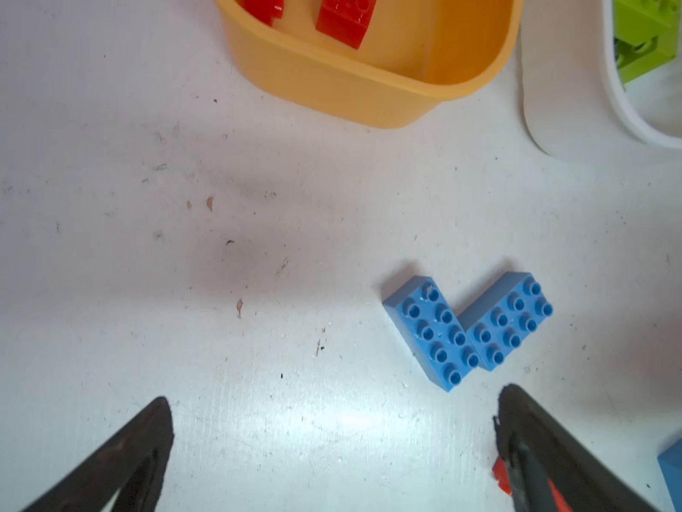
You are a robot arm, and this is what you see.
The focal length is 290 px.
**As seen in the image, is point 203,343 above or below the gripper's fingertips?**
Above.

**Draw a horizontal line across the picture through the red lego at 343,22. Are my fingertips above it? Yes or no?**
No.

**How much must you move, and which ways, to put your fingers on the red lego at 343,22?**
0.024 m to the right, 0.127 m up and 0.162 m forward.

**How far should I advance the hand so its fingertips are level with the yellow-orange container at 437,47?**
0.179 m.

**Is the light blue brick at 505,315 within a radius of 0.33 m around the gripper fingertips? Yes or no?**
Yes.

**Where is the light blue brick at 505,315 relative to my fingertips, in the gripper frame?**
0.131 m to the right, 0.033 m down and 0.089 m forward.

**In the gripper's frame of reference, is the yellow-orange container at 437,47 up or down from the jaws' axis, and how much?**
0.117 m up.

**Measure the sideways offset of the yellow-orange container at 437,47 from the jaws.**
0.093 m to the right.

